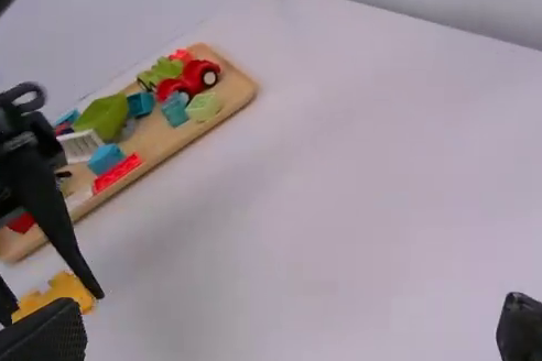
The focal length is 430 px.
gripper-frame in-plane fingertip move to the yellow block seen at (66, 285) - 11 cm to the left; 8 cm down
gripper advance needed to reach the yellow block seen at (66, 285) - 9 cm
